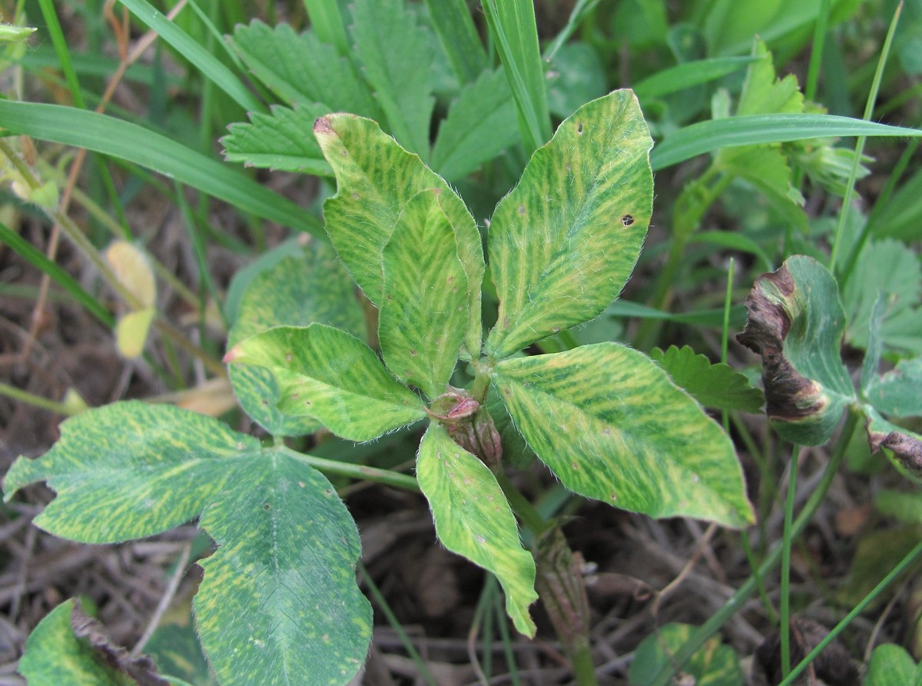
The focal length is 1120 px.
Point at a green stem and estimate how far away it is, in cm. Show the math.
Pixel: (355, 471)
Edges: (280, 451), (418, 486)
Size in pixels = √((418 - 280)² + (486 - 451)²) = 142 px
Actual size ≈ 2.1 cm
Distance = focal length · actual size / size in pixels = 1120 · 2.1 / 142 = 16.6 cm
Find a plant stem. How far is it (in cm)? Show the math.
Pixel: (787, 563)
Edges: (784, 676), (794, 445)
Size in pixels = √((794 - 784)² + (676 - 445)²) = 231 px
Actual size ≈ 3.5 cm
Distance = focal length · actual size / size in pixels = 1120 · 3.5 / 231 = 17.0 cm
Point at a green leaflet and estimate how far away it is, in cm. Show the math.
Pixel: (571, 224)
Edges: (504, 357), (631, 92)
Size in pixels = √((631 - 504)² + (357 - 92)²) = 294 px
Actual size ≈ 3.9 cm
Distance = focal length · actual size / size in pixels = 1120 · 3.9 / 294 = 14.9 cm
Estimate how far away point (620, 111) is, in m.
0.147
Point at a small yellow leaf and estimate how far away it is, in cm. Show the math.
Pixel: (133, 271)
Edges: (114, 242), (153, 305)
Size in pixels = √((153 - 114)² + (305 - 242)²) = 74 px
Actual size ≈ 1.5 cm
Distance = focal length · actual size / size in pixels = 1120 · 1.5 / 74 = 22.7 cm
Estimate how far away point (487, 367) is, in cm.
15.4
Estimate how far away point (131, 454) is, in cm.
16.9
